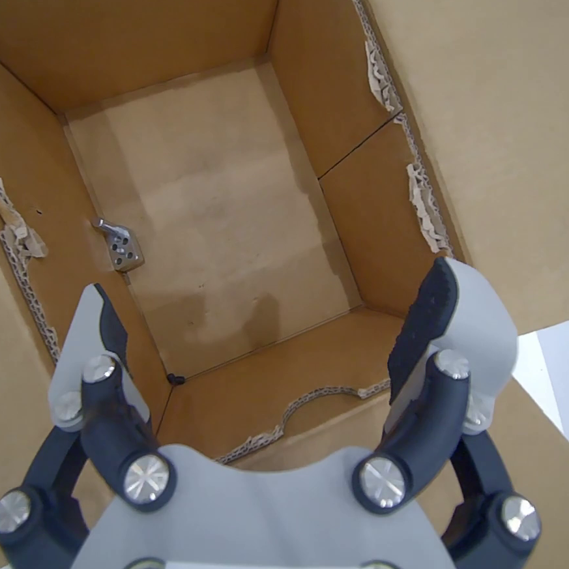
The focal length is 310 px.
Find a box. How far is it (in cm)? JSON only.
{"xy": [301, 119], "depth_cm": 30.9}
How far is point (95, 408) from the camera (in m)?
0.07
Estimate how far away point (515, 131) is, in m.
0.17
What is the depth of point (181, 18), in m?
0.23
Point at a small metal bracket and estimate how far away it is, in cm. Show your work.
Position in the image: (124, 248)
Edge pixels: (111, 223), (133, 268)
Apparent span = sqrt((133 - 111)^2 + (268 - 223)^2) = 50 px
Real span: about 4.6 cm
Depth = focal length * real span / apparent span = 310 * 4.6 / 50 = 28.5 cm
